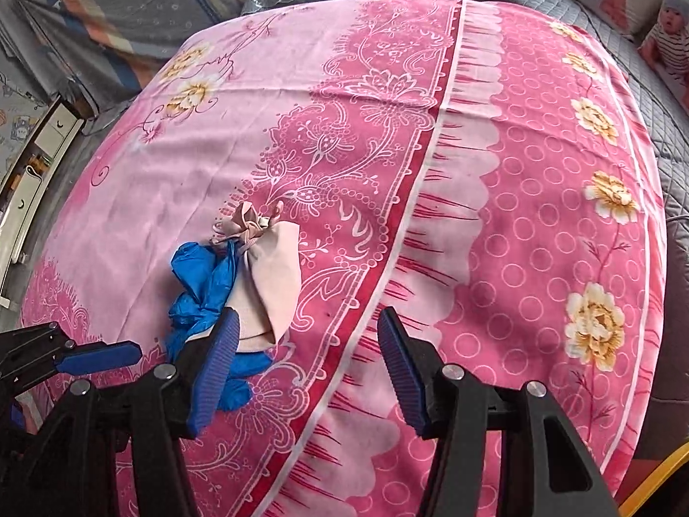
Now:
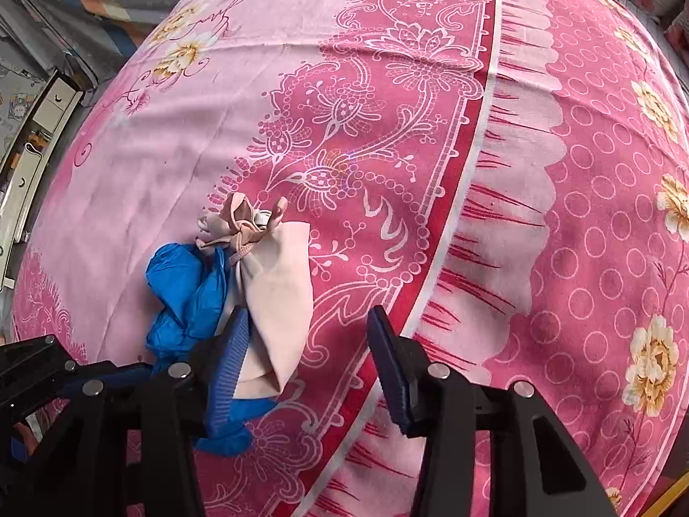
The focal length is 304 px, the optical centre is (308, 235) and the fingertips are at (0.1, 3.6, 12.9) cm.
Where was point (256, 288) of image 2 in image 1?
[260, 267]
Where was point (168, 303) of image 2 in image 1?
[189, 284]
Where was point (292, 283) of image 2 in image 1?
[286, 264]
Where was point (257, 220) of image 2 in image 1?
[260, 222]
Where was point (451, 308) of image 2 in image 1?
[406, 284]
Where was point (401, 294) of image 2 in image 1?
[367, 275]
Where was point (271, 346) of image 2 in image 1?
[270, 310]
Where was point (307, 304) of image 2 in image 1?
[297, 282]
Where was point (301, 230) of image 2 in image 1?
[293, 229]
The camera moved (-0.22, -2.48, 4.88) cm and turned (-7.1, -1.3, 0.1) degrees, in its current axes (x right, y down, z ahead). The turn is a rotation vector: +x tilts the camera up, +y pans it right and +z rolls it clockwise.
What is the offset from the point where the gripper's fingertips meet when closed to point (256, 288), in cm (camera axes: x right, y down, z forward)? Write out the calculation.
In image 1: (260, 267)
Lens distortion: small
With the camera's turn undone = (260, 267) rotated by (7.1, 1.3, -0.1) degrees = (267, 229)
Shift in y = 229 − 288 = -59 px
Pixels from centre = 229 − 235 = -6 px
Depth = (focal length × move down − pixels from centre × move ahead) ÷ shift = (304 × (-2.48) − (-6) × 4.88) ÷ (-59) = (-753.92 − (-29.28)) ÷ (-59) = -724.64 ÷ (-59) = 12.3 cm
Right of the camera = (x − centre x) × depth ÷ focal length = (256 − 308) × 12.3 ÷ 304 = -2.1 cm
Down from the camera = (y − centre y) × depth ÷ focal length = (288 − 235) × 12.3 ÷ 304 = 2.1 cm
Offset = (right, down, depth) − fingertips = (-2.1, 2.1, 12.3) − (0.1, 3.6, 12.9) = (-2.2, -1.5, -0.6) cm
Would the fingertips close on that exact spot? maybe
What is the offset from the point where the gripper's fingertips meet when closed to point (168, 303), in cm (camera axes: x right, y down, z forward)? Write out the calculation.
In image 1: (189, 284)
Lens distortion: large, but it mostly cancels out here
With the camera's turn undone = (189, 284) rotated by (7.1, 1.3, -0.1) degrees = (198, 246)
Shift in y = 246 − 303 = -57 px
Pixels from centre = 246 − 235 = 11 px
Depth = (focal length × move down − pixels from centre × move ahead) ÷ shift = (304 × (-2.48) − 11 × 4.88) ÷ (-57) = (-753.92 − 53.68) ÷ (-57) = -807.6 ÷ (-57) = 14.2 cm
Right of the camera ≈ -7.2 cm
Down from the camera ≈ 3.5 cm
Offset = (right, down, depth) − fingertips = (-7.2, 3.5, 14.2) − (0.1, 3.6, 12.9) = (-7.3, -0.1, 1.3) cm
Would the fingertips close on that exact spot? no
